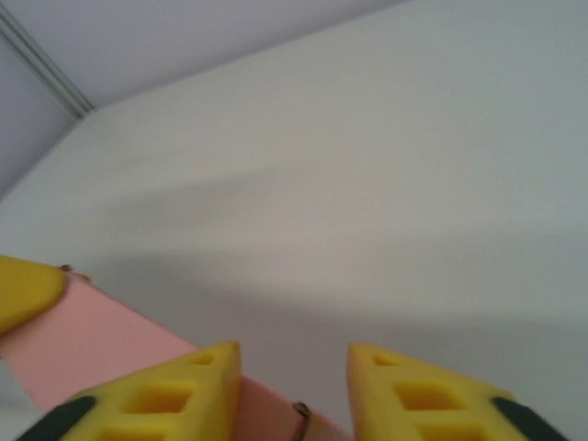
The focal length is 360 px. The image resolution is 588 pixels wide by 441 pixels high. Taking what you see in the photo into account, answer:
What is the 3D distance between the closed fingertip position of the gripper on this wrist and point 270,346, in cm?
12.7

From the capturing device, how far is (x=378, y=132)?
306 mm

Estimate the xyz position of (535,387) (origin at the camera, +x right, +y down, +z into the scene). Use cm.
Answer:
(9.9, 6.9, 14.7)

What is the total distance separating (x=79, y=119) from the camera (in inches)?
31.50

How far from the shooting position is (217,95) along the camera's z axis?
0.523m

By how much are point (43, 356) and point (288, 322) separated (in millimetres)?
127

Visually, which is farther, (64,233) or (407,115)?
(64,233)

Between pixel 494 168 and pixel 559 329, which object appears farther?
pixel 494 168

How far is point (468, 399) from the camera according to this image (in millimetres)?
65

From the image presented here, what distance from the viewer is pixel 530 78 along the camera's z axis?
0.271 meters

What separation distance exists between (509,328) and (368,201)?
12.2 centimetres

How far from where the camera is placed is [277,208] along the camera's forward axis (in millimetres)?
297

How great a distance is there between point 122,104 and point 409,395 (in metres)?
0.785

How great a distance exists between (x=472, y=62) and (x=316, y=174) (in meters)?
0.172

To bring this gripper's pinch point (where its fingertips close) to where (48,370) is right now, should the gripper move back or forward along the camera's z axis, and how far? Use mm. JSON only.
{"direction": "forward", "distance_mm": 29}

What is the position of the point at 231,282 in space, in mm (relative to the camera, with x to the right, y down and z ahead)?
(-47, 46, 263)

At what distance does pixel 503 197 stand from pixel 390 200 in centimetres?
7.0

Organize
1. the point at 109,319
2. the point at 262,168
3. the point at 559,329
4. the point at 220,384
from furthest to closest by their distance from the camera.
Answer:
1. the point at 262,168
2. the point at 559,329
3. the point at 109,319
4. the point at 220,384

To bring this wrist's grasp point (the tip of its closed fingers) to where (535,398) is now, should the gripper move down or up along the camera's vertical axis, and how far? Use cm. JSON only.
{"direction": "down", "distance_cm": 3.8}

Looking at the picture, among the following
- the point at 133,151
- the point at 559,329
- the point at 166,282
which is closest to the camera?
the point at 559,329

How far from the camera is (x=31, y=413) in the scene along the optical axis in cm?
24.8

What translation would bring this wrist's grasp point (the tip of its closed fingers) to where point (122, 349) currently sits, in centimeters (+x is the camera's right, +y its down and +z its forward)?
(-5.8, 0.7, 2.5)

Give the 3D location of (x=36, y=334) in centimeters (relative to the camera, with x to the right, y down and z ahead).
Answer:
(-10.0, 4.4, 13.6)

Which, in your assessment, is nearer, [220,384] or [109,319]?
[220,384]

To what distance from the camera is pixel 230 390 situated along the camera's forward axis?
82 millimetres

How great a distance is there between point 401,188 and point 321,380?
5.50 inches

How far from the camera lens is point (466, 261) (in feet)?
0.648
